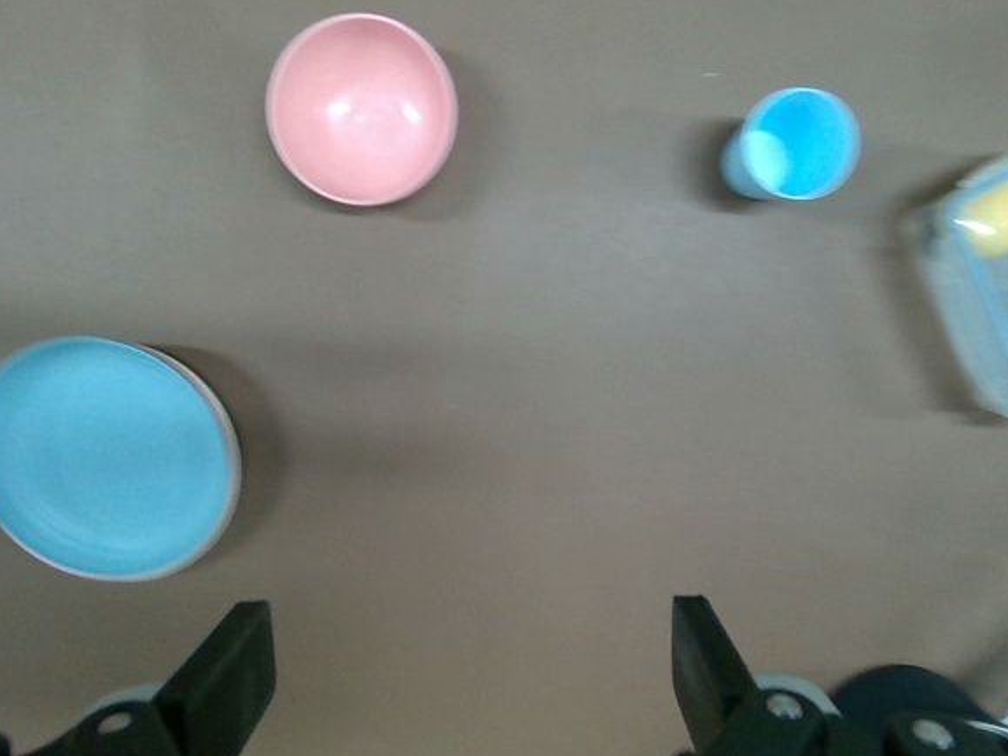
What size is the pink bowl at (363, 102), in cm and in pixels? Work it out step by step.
Real span ~ 13.6 cm
Opposite edges: (362, 14), (362, 203)
Apparent span = 203 - 14 = 189 px
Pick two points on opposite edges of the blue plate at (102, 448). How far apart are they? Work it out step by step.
Real span ~ 19.2 cm
Opposite edges: (79, 574), (125, 343)
Apparent span = sqrt((125 - 79)**2 + (574 - 343)**2) = 236 px
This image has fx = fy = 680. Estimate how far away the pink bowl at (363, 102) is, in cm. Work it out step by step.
Distance from the camera = focal length * real span / apparent span = 680 * 13.6 / 189 = 48.9 cm
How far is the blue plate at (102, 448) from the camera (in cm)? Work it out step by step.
Distance from the camera = focal length * real span / apparent span = 680 * 19.2 / 236 = 55.3 cm
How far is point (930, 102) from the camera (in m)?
0.541
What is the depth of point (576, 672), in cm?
59.5
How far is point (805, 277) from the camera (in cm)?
55.7
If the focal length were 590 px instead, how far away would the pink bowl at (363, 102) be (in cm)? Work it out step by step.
Distance from the camera = focal length * real span / apparent span = 590 * 13.6 / 189 = 42.5 cm
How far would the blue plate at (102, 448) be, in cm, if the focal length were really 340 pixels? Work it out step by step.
Distance from the camera = focal length * real span / apparent span = 340 * 19.2 / 236 = 27.7 cm
